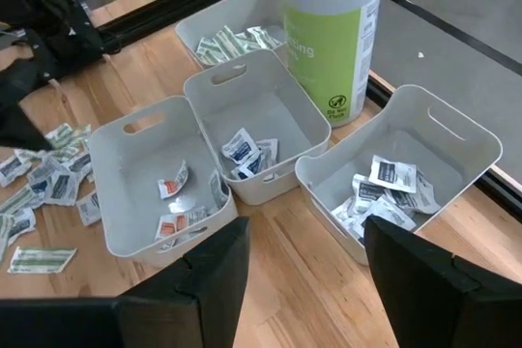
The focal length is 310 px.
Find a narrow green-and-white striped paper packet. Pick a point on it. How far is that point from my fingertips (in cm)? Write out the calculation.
Where the fingertips would meet: pixel (312, 227), depth: about 10.9 cm
Narrow green-and-white striped paper packet: pixel (35, 260), depth: about 40.3 cm
Ahead = object depth - fingertip depth = 40.3 - 10.9 = 29.4 cm
Right of the fingertips: about -33.3 cm
Down from the fingertips: about 9.5 cm
Total distance = sqrt(ahead^2 + right^2 + down^2) = sqrt(29.4^2 + (-33.3)^2 + 9.5^2) = 45.4 cm
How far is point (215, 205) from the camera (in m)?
0.411
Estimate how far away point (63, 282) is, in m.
0.386
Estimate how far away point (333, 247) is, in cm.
37.2
